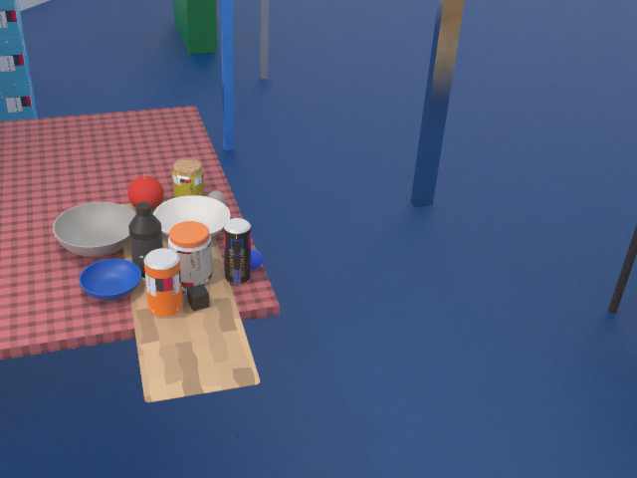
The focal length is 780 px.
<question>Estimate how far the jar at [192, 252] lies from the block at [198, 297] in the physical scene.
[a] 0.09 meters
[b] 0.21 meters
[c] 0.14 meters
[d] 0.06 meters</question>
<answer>a</answer>
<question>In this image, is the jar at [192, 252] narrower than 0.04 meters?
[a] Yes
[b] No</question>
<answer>b</answer>
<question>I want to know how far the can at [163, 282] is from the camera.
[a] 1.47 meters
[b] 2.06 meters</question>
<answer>a</answer>
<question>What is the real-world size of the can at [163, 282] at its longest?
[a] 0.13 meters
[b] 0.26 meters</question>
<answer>a</answer>
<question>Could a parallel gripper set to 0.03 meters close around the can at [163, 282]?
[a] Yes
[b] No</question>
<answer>b</answer>
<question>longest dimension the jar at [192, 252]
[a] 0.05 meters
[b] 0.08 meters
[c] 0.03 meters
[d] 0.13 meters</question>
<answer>d</answer>
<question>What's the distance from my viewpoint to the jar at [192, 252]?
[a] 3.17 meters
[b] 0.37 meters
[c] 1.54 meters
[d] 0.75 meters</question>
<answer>c</answer>
